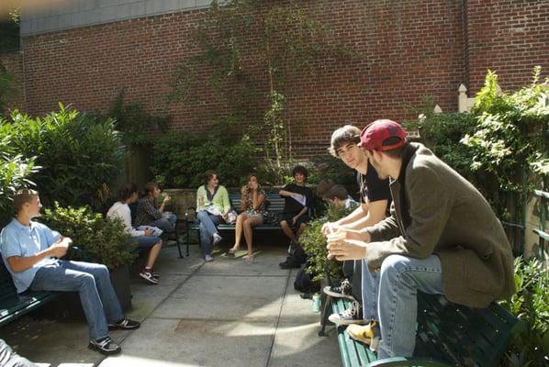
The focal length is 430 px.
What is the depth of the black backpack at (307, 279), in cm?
485.2
